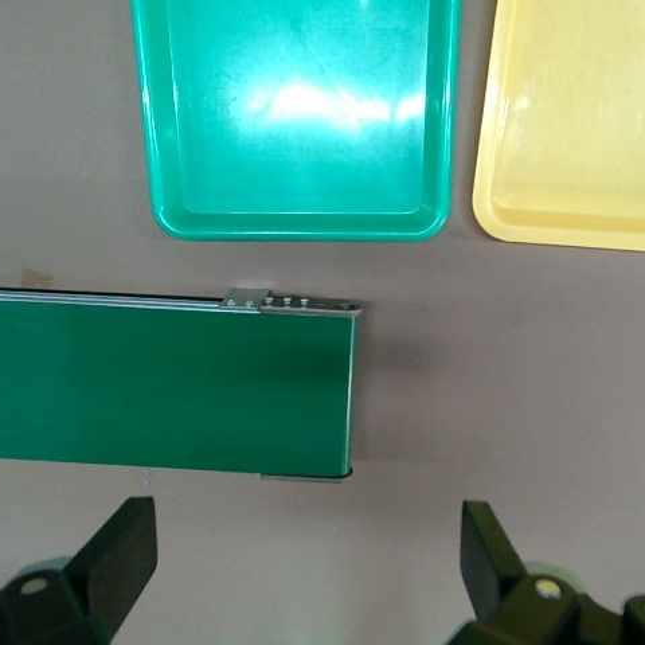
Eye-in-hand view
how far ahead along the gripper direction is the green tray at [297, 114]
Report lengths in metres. 0.299
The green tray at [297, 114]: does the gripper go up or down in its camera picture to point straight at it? up
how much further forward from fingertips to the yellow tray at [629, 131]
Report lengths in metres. 0.290
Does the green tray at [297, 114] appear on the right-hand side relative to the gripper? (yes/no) no
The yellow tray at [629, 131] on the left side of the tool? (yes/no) no
